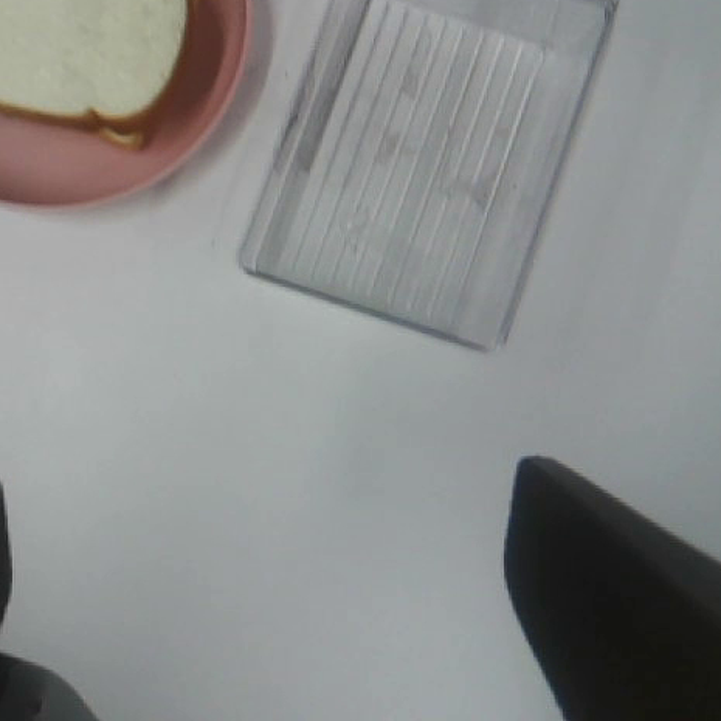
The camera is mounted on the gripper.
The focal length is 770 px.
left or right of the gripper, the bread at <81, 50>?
left
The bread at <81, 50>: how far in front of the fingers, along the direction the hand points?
roughly 12 in
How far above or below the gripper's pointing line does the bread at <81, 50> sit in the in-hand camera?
up: 2 in
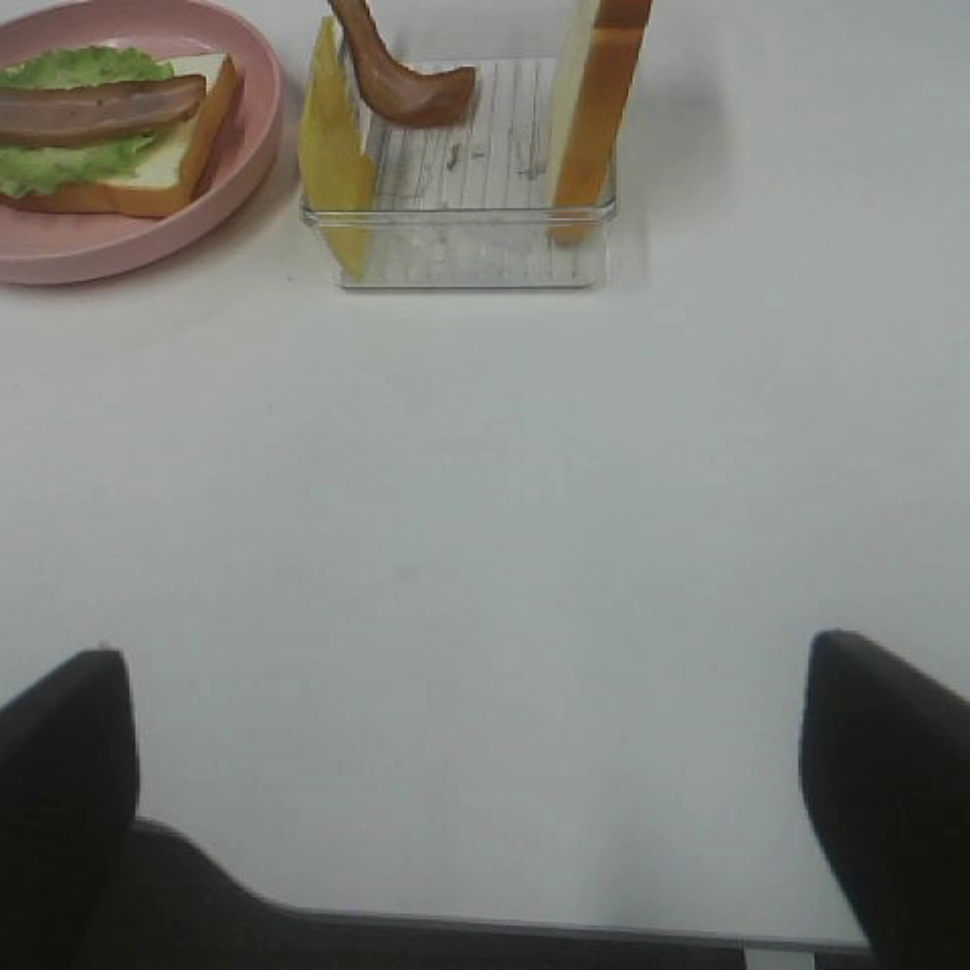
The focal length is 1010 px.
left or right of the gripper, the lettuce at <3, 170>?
left
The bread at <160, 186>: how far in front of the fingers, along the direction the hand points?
roughly 15 in
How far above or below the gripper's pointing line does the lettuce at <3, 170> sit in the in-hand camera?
up: 1 in
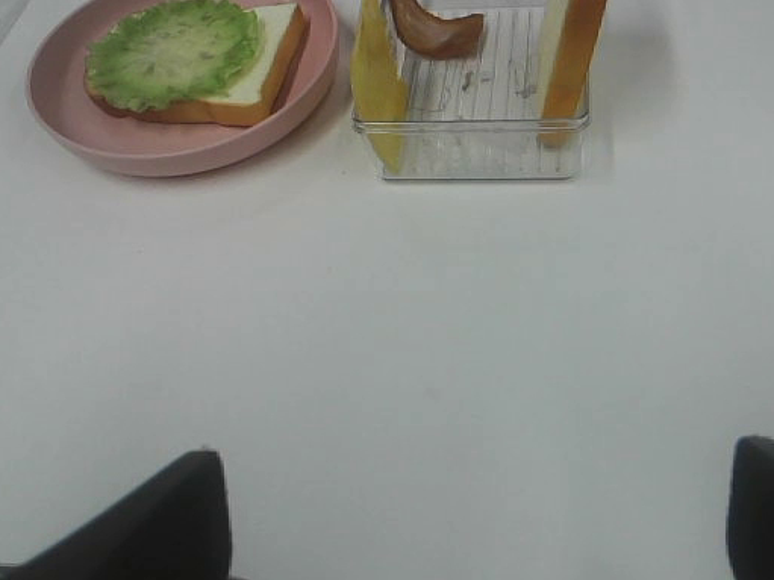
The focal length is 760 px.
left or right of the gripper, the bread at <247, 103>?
left
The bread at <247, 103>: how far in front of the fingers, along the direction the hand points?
roughly 15 in
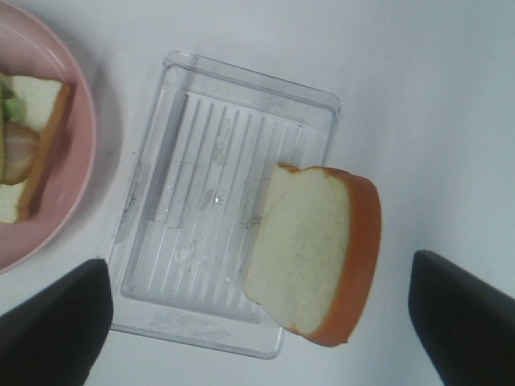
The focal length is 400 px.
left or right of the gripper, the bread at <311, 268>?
right
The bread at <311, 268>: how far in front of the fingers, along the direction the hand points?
roughly 4 in
